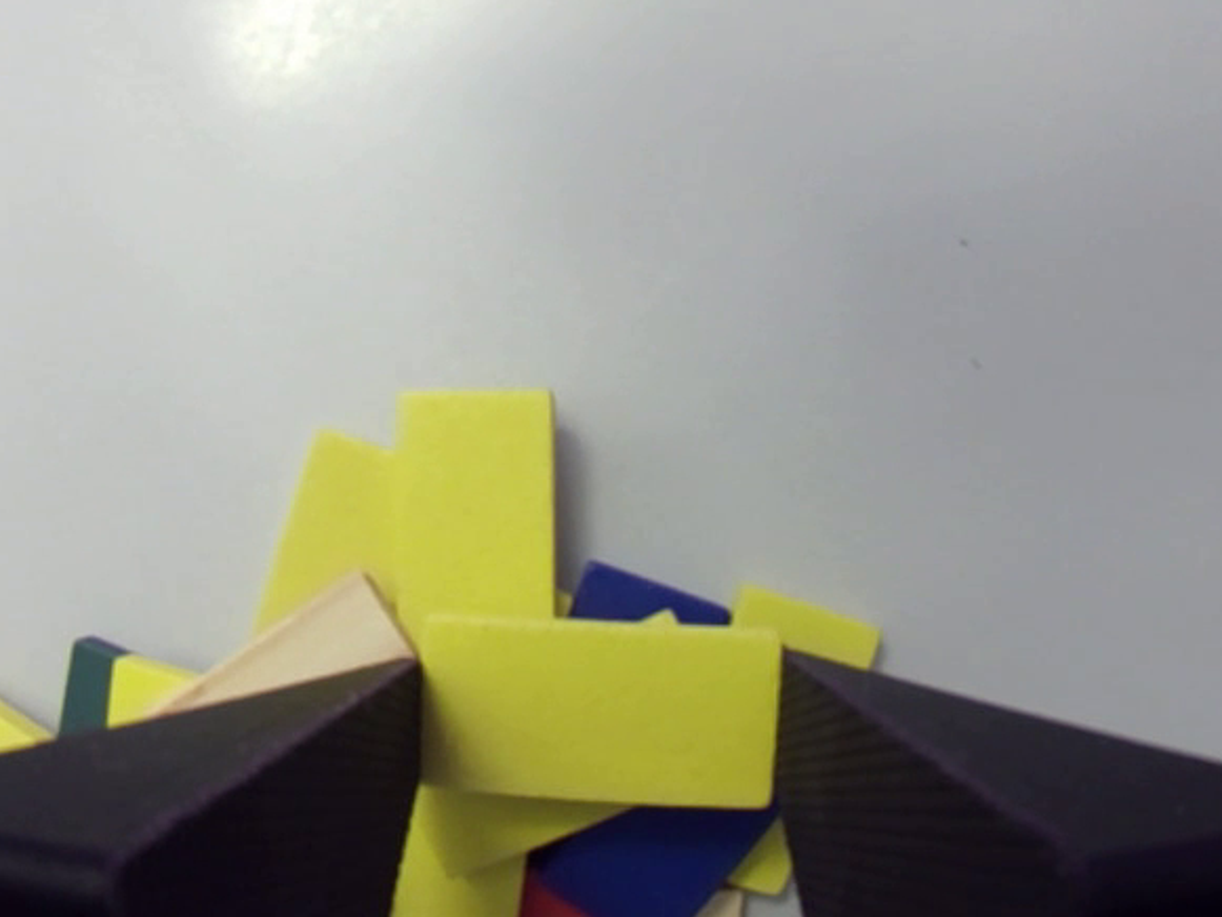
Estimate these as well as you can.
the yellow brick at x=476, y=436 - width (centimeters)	2.1
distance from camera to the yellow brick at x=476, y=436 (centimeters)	12.6
